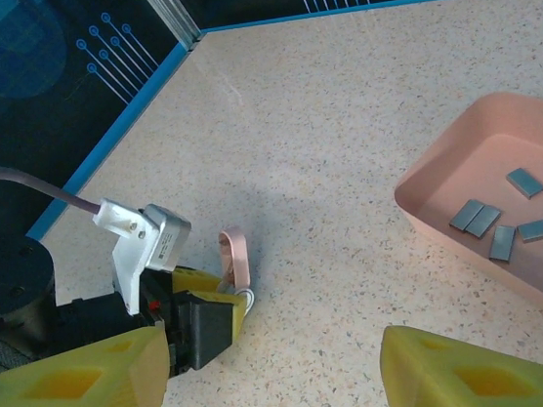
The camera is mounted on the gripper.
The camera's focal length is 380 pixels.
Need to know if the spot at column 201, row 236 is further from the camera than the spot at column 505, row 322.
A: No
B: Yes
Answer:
B
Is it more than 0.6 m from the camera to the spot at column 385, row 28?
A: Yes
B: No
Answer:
B
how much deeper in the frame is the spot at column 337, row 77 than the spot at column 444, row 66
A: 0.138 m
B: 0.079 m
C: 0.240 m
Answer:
B
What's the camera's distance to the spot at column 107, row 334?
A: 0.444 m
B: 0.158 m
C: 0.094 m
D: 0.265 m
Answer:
D
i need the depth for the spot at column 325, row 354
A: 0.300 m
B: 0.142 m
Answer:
A
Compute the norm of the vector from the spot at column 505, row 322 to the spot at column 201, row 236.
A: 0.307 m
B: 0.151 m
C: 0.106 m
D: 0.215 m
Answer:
A
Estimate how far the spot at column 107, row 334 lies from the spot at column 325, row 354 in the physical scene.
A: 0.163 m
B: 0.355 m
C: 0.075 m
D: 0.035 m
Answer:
A
